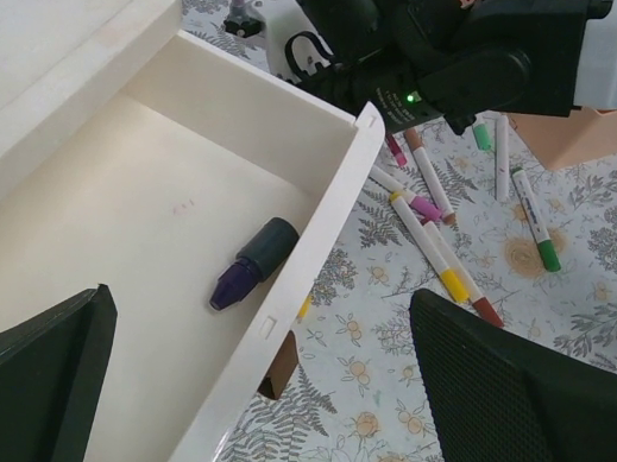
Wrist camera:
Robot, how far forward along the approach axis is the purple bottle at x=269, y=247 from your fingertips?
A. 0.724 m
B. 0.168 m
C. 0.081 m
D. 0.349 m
C
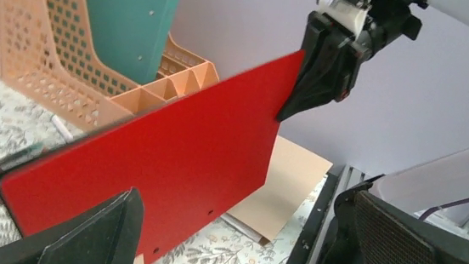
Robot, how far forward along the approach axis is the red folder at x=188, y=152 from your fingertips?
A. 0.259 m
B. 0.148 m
B
